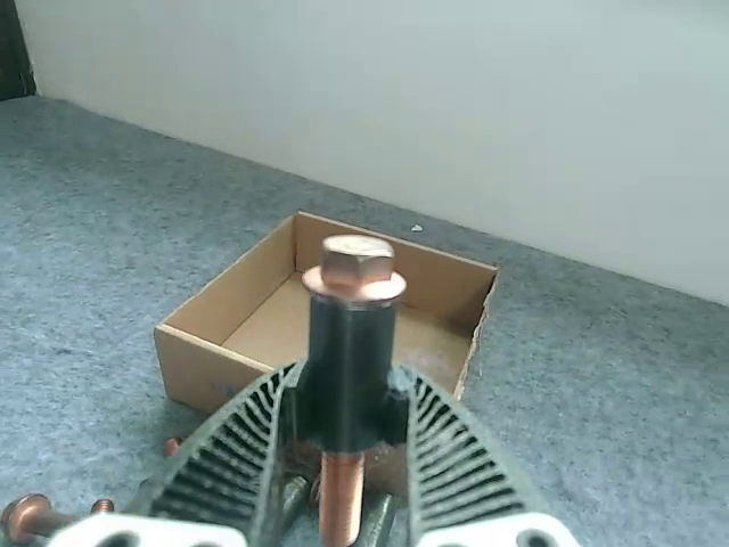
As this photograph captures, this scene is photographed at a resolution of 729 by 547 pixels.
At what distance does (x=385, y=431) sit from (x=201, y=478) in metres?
0.042

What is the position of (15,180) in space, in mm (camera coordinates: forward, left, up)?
(498, 351, 90)

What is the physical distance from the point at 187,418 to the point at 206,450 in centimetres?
21.9

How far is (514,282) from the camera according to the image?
0.430 metres

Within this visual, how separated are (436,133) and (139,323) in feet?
0.961

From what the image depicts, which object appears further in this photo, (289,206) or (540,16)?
(289,206)

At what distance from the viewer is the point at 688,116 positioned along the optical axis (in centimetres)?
37.5

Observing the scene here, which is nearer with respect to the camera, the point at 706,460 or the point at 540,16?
the point at 706,460

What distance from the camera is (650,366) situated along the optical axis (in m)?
0.360

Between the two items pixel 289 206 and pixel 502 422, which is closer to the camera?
pixel 502 422

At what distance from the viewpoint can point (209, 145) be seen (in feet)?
1.957

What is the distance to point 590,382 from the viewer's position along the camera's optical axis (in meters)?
0.342

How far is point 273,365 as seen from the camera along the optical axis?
1.066ft

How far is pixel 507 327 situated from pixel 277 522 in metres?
0.317

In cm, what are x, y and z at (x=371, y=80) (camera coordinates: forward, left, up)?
(47.0, 0.6, 17.7)

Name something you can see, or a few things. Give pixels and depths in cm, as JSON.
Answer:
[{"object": "copper bolt", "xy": [359, 269], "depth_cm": 10.0}, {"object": "black sleeve", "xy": [350, 341], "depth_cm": 10.3}, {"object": "box", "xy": [228, 292], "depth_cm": 32.2}, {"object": "pale wall", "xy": [456, 103], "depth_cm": 44.5}]

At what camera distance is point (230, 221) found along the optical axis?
0.469m

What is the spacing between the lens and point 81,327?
1.115 ft
